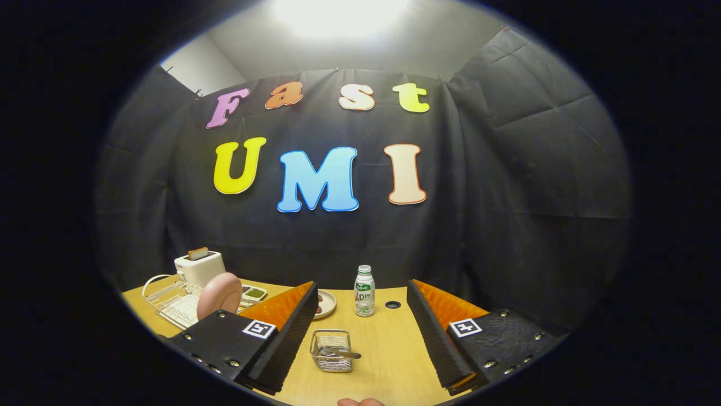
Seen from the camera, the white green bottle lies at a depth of 467 millimetres.
